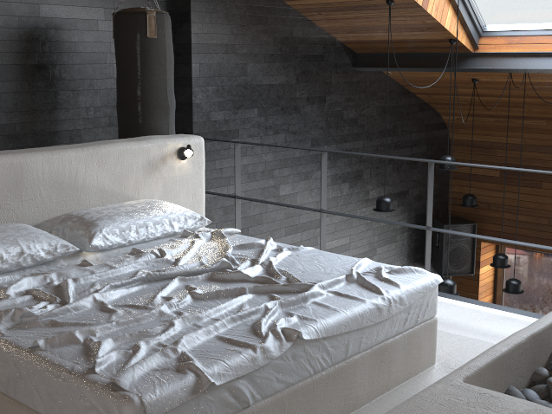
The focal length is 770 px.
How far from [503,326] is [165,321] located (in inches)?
101

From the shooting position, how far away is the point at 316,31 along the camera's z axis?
783 cm

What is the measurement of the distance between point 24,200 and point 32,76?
191 centimetres

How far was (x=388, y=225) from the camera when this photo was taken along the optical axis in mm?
9336

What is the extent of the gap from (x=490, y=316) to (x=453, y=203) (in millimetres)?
5632

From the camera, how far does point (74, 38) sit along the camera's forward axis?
19.4 feet

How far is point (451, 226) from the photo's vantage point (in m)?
9.70

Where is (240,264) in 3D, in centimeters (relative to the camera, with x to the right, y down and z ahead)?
(-17, 27, 358)

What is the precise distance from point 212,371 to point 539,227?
7964 mm

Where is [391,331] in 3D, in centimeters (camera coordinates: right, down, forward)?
(48, 52, 325)

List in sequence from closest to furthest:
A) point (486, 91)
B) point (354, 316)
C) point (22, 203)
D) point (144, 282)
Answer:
1. point (354, 316)
2. point (144, 282)
3. point (22, 203)
4. point (486, 91)

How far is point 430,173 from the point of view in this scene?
5319 mm

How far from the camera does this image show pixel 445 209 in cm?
1037

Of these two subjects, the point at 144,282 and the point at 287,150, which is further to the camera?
the point at 287,150

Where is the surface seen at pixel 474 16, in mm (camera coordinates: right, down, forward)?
(1897, -1819, 7341)

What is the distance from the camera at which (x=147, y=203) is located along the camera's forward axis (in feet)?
14.2

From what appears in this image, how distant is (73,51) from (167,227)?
236 cm

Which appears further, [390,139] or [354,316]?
[390,139]

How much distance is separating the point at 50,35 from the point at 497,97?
5160mm

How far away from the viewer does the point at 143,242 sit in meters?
4.10

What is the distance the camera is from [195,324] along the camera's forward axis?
2.83m

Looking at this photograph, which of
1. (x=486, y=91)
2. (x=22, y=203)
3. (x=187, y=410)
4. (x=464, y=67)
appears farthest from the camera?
(x=486, y=91)

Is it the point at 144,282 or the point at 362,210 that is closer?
the point at 144,282
